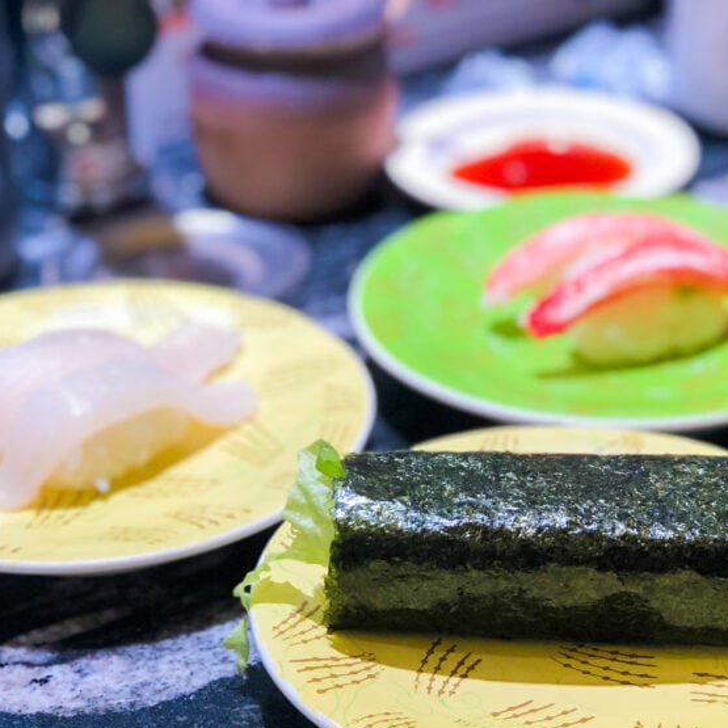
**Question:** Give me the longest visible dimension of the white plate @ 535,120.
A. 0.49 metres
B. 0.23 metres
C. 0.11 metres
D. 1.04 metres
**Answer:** C. 0.11 metres

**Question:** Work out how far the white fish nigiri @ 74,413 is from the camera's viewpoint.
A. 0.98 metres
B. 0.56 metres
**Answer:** B. 0.56 metres

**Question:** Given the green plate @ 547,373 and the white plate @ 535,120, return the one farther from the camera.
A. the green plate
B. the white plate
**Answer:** B. the white plate

